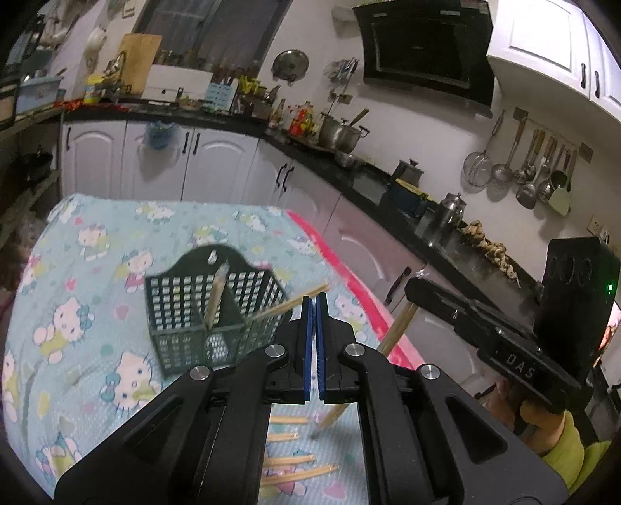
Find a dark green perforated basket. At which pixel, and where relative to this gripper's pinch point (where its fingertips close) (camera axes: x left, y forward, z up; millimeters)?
(183,310), offset (174, 157, -52)

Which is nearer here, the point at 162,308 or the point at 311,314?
the point at 311,314

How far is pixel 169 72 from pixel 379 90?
149.5 centimetres

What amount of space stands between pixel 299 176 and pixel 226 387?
1.022 metres

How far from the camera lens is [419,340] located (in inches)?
22.41

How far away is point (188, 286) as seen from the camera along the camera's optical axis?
272mm

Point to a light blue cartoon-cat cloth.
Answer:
[97, 272]

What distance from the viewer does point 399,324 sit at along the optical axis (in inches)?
6.43

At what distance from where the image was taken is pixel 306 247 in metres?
0.658

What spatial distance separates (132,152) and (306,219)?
1047mm

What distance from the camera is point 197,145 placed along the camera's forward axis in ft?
3.836

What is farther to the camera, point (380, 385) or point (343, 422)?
point (343, 422)

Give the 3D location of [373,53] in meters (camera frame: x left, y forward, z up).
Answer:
(-0.394, 1.084, 1.204)

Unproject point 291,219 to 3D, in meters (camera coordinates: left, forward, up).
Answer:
(0.060, 0.780, 0.093)

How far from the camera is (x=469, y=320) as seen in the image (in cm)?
11.5

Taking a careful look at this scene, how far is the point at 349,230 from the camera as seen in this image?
791 mm

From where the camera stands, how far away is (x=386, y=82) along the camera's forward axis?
119.0 centimetres

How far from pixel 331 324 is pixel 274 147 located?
1.261 meters

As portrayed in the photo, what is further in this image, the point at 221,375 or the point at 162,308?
the point at 162,308
